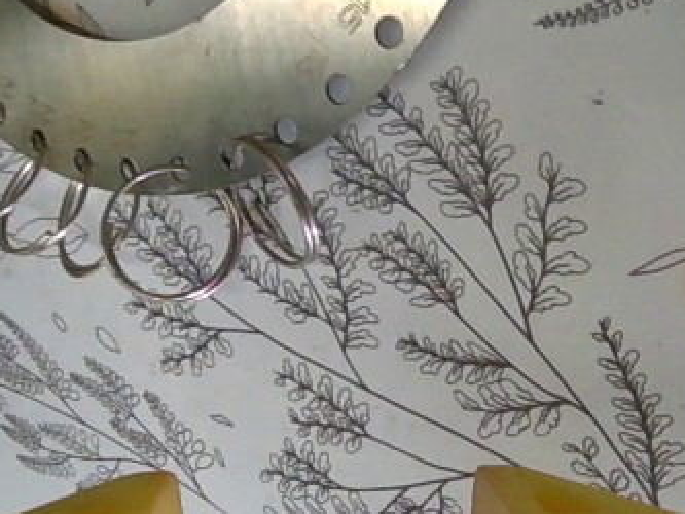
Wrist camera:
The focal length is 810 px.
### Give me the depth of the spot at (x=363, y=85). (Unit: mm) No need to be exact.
119

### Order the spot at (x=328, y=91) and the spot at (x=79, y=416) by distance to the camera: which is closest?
spot at (x=328, y=91)

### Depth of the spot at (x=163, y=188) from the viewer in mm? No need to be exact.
138

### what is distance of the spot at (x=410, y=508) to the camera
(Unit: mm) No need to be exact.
135

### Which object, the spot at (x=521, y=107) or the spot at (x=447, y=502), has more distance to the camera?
spot at (x=447, y=502)

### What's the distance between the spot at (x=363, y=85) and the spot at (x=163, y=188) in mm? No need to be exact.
42

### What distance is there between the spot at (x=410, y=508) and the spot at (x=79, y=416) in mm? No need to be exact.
75

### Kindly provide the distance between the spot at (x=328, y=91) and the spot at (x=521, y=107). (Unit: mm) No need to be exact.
30

